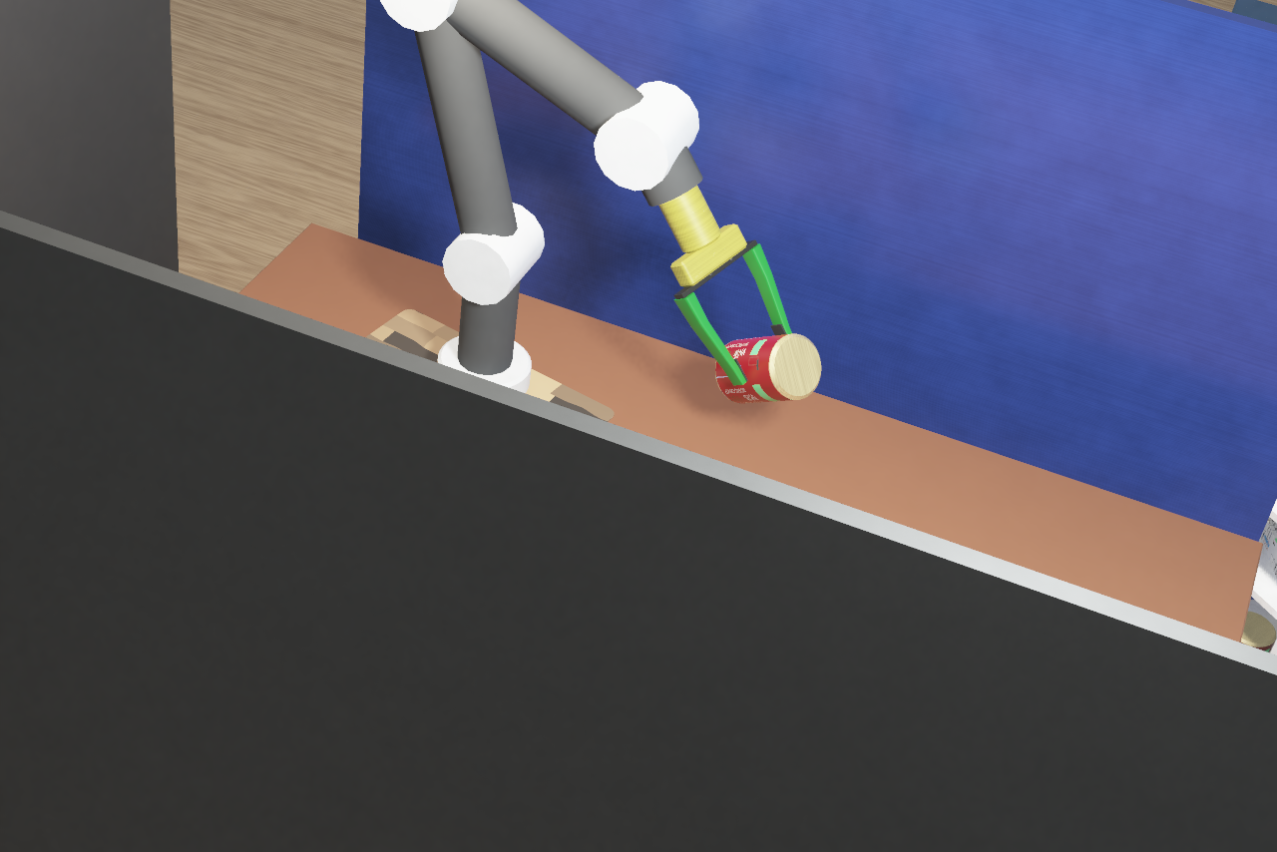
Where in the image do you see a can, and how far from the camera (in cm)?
(772,369), 219.6 cm

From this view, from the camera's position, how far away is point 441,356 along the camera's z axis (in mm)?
2409

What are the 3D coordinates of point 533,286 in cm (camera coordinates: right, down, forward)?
(-14.7, -19.5, 278.4)

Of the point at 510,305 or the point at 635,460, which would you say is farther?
the point at 510,305

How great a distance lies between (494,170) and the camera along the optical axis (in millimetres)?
2237

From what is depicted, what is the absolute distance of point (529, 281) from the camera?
278.2 centimetres

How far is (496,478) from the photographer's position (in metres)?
1.549

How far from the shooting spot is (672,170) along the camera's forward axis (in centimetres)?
215.6

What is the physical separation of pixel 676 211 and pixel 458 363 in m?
0.378

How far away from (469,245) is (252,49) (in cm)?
273.8

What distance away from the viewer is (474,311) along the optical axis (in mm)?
2337

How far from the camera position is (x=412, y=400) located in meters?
1.536

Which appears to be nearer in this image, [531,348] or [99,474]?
[99,474]

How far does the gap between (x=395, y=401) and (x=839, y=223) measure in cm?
111.5

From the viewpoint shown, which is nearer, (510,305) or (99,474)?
(99,474)

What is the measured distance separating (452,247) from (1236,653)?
1152 millimetres

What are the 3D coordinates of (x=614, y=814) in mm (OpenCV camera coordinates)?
(-21, 337, 1722)

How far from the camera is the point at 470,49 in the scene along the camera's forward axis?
2.162m
